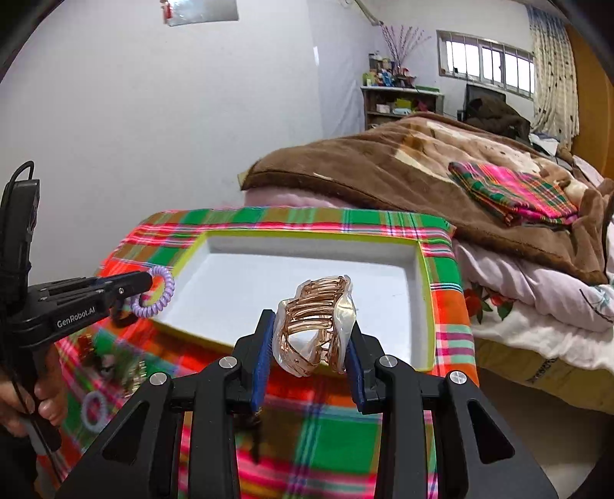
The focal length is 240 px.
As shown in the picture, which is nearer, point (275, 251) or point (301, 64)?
point (275, 251)

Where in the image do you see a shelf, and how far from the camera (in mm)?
[399, 104], 1746 mm

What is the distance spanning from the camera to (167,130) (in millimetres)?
759

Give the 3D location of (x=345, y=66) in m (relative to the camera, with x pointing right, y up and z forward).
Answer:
(0.334, 1.587, 1.467)

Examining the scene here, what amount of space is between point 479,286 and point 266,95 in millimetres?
1316

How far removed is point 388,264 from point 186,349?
0.241m

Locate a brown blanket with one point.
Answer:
(403,165)

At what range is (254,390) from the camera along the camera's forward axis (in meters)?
0.069

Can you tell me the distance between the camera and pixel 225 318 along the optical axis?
0.234m

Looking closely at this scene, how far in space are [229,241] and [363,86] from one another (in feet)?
7.257

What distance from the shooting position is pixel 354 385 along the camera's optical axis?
0.076 m

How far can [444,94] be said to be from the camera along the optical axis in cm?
160.2

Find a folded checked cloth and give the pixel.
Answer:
(510, 196)

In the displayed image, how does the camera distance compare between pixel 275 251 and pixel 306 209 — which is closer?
pixel 275 251

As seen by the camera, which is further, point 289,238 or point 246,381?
point 289,238

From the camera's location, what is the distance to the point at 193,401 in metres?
0.062

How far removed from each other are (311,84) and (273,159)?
1.219 meters

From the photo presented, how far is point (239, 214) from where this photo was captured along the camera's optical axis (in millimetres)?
398

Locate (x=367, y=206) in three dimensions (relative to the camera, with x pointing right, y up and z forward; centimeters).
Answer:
(11.2, 9.3, 40.8)

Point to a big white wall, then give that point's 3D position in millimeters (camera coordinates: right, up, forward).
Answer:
[154, 115], at (-612, 575, 679)

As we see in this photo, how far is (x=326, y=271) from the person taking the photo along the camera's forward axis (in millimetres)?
268
